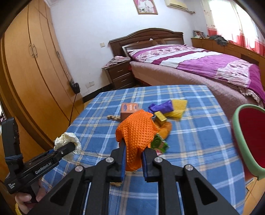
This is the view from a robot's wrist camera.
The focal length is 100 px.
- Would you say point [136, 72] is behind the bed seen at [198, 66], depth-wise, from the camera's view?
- yes
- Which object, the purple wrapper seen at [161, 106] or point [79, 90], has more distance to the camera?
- point [79, 90]
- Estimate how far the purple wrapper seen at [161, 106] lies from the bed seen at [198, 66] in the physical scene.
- 75 cm
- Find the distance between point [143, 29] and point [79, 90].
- 182 cm
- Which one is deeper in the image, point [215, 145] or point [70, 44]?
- point [70, 44]
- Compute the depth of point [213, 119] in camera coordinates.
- 23 cm
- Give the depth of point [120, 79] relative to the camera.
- 170 cm
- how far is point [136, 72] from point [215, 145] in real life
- 161 cm
